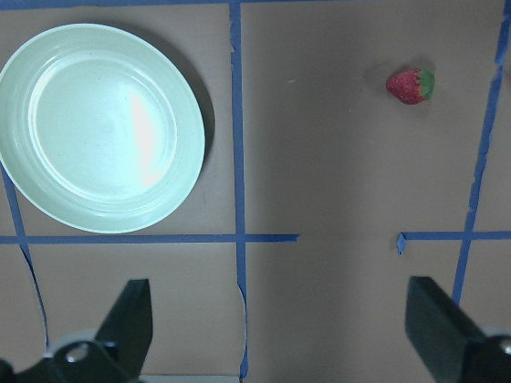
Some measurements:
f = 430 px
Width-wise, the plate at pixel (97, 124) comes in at 197 millimeters.
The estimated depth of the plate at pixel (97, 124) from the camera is 411 millimeters.
